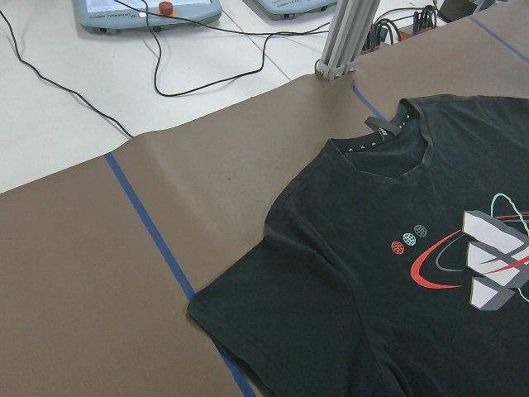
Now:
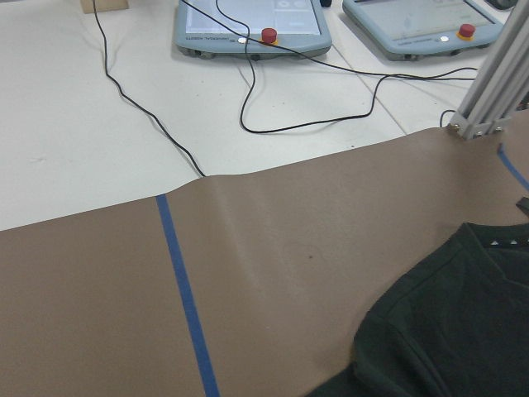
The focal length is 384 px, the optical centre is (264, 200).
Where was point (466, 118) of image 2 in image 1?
[327, 64]
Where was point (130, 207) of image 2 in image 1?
[85, 165]
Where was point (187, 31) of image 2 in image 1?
[88, 10]
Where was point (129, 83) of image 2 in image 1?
[44, 66]
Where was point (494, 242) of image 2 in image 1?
[350, 149]
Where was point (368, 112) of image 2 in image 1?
[260, 67]
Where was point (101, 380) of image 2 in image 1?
[98, 280]
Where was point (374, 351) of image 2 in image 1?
[278, 227]
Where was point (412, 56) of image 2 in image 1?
[290, 15]
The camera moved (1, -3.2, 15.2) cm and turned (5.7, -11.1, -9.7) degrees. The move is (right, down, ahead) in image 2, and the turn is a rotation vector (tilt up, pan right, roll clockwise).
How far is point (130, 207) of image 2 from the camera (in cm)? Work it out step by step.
Same point in image 1: (85, 165)
Lens distortion: small
Without the rotation = (85, 165) rotated by (-5.7, 11.1, 9.7) degrees = (174, 183)
Parallax in x = 174 - 130 = 44 px
Pixels from centre = 174 - 264 = -90 px
Depth = (focal length * move right - pixels from centre * move ahead) / parallax = (384 * 1 - (-90) * 15.2) / 44 = (384 - (-1368)) / 44 = 1752 / 44 = 39.8 cm
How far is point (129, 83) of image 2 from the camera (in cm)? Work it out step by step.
Same point in image 1: (44, 66)
Lens distortion: small
Without the rotation = (44, 66) rotated by (-5.7, 11.1, 9.7) degrees = (158, 91)
Parallax in x = 158 - 129 = 29 px
Pixels from centre = 158 - 264 = -106 px
Depth = (focal length * move right - pixels from centre * move ahead) / parallax = (384 * 1 - (-106) * 15.2) / 29 = (384 - (-1611.2)) / 29 = 1995.2 / 29 = 68.8 cm
